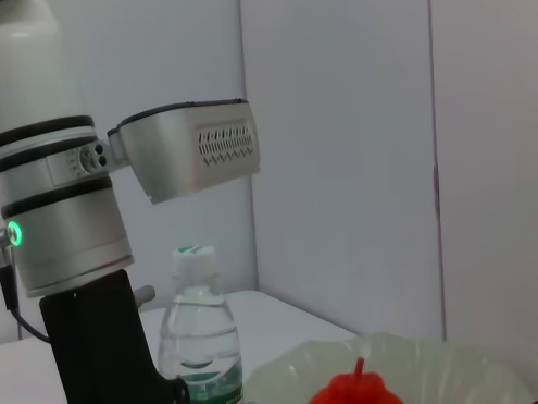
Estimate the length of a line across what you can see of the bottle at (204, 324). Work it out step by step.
Real span: about 5.2 cm
Edge pixels: (161, 326), (235, 324)
Span in pixels = sqrt((235 - 161)^2 + (326 - 324)^2) = 74 px
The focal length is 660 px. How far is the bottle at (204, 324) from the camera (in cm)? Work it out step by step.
Depth = focal length * real span / span in pixels = 660 * 5.2 / 74 = 46.4 cm
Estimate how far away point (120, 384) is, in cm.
34.7
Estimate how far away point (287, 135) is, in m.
0.902
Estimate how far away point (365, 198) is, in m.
0.759
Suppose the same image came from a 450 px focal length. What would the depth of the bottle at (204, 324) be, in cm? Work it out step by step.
Depth = focal length * real span / span in pixels = 450 * 5.2 / 74 = 31.6 cm
